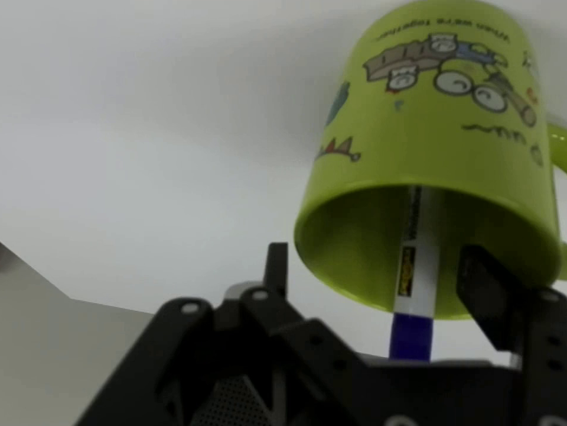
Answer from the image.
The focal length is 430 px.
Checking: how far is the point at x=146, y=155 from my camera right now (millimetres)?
304 millimetres.

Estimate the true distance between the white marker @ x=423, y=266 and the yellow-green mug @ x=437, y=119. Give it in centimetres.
6.1 centimetres.

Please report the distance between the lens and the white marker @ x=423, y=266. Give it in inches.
6.3 inches.

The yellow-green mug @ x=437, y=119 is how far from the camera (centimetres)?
12.0 centimetres.

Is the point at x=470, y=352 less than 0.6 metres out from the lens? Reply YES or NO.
YES.

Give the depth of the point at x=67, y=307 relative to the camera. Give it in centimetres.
93.4 centimetres.

